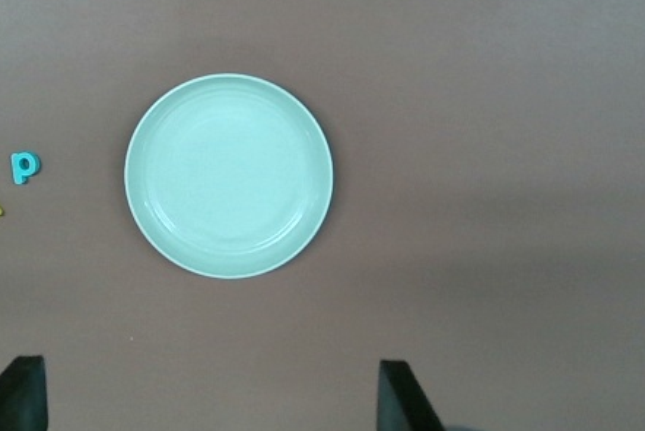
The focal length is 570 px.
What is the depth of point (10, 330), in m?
0.597
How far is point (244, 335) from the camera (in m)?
0.591
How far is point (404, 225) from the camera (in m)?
0.567
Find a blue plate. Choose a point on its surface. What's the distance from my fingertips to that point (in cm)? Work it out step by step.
Where the fingertips would meet: pixel (217, 373), depth ≈ 16.4 cm
Blue plate: pixel (229, 158), depth ≈ 55.6 cm
Forward = object depth - fingertip depth = 55.6 - 16.4 = 39.2 cm
Right of the fingertips ≈ -1.4 cm
Down from the fingertips ≈ -6.8 cm
Total distance = √(forward² + right² + down²) = √(39.2² + (-1.4)² + (-6.8)²) = 39.8 cm
